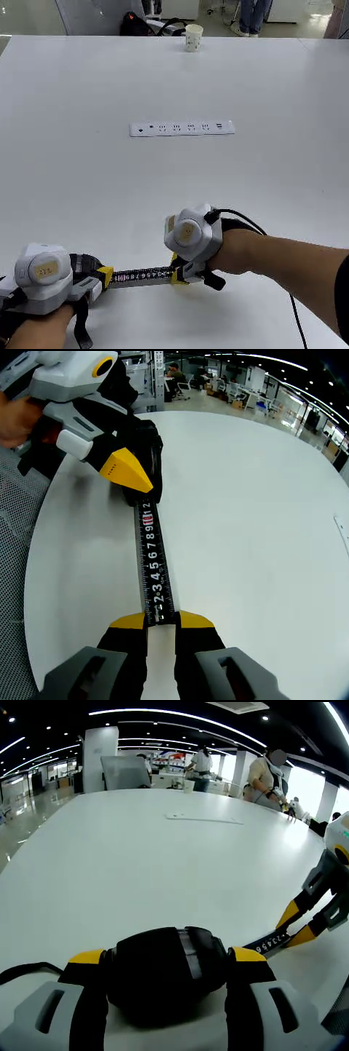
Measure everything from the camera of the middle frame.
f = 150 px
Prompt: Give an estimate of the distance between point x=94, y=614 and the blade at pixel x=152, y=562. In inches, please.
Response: about 3.1 in

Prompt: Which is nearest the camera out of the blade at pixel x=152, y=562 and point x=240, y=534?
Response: the blade at pixel x=152, y=562

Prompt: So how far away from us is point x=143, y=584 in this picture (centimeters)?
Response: about 11.4 cm

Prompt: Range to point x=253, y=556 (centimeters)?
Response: about 15.3 cm

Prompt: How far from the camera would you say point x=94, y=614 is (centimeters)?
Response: about 11.5 cm

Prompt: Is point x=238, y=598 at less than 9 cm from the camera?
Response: no

